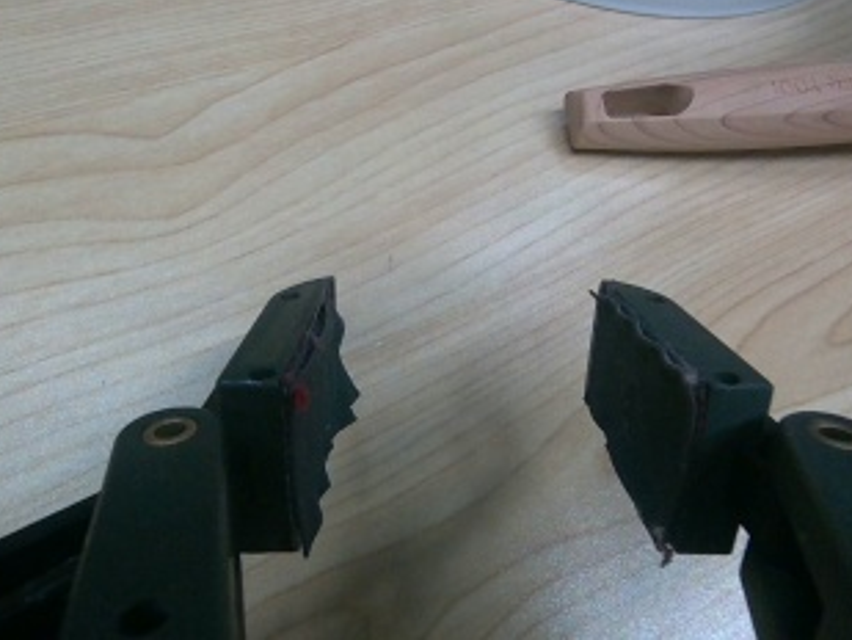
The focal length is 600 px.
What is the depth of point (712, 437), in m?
0.07
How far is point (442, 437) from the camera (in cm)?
12.1
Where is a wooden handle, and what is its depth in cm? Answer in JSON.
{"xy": [847, 103], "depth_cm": 15.4}
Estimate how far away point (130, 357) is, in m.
0.12
